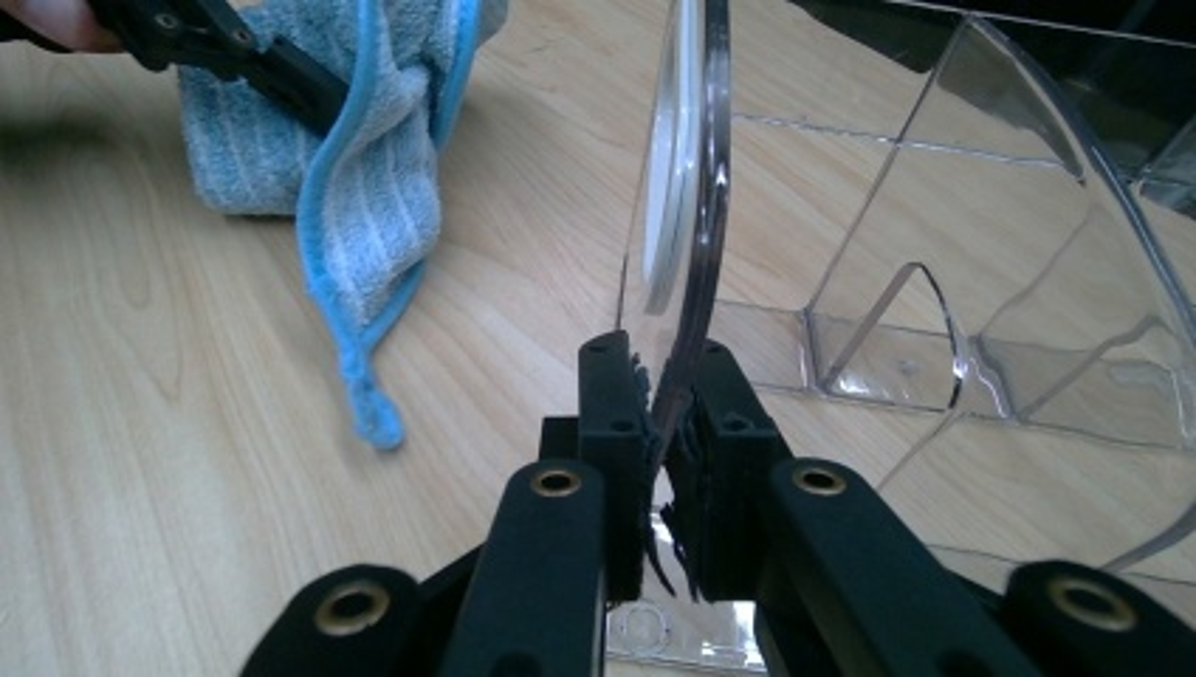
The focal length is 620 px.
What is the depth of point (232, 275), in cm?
24.2
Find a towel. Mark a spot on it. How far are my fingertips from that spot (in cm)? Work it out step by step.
Where the fingertips would meet: pixel (645, 374), depth ≈ 11.2 cm
Towel: pixel (351, 179), depth ≈ 22.1 cm
Ahead = object depth − fingertip depth = 22.1 − 11.2 = 10.9 cm
Right of the fingertips ≈ -9.8 cm
Down from the fingertips ≈ -6.4 cm
Total distance = √(ahead² + right² + down²) = √(10.9² + (-9.8)² + (-6.4)²) = 16.0 cm
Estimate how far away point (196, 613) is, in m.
0.164
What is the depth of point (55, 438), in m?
0.191
